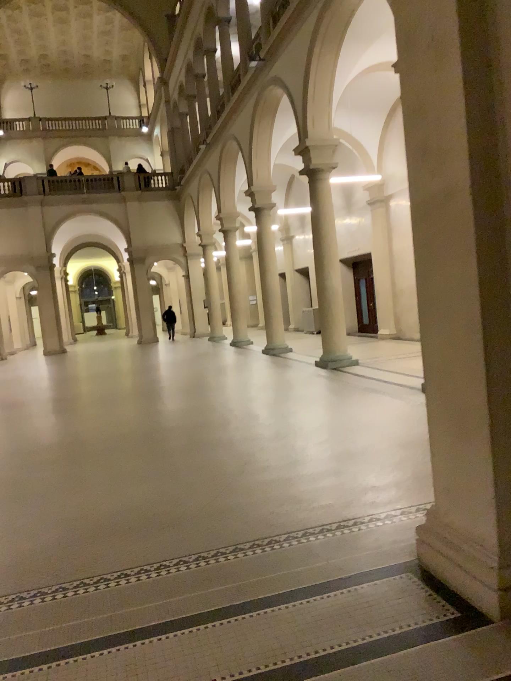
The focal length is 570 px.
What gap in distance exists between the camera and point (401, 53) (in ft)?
10.3

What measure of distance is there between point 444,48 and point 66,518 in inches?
163

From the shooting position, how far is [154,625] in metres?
2.91

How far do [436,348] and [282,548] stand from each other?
164 centimetres

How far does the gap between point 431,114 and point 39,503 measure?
4256 millimetres

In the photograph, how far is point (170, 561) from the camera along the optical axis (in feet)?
11.9

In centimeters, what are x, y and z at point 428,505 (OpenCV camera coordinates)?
(113, 112, 366)

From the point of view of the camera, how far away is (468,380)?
2.80 m

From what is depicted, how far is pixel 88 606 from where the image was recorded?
316cm

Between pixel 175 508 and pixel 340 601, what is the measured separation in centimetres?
191

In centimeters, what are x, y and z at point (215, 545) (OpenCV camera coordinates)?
(-26, 142, 379)

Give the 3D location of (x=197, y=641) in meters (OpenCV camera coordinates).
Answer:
(-0.28, 1.49, 2.73)

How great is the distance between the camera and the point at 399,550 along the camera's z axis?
135 inches

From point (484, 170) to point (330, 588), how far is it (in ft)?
7.55

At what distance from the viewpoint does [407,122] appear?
3.06m

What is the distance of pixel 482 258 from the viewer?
8.72ft

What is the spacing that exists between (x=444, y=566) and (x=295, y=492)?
1.72 m

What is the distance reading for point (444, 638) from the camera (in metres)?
2.58
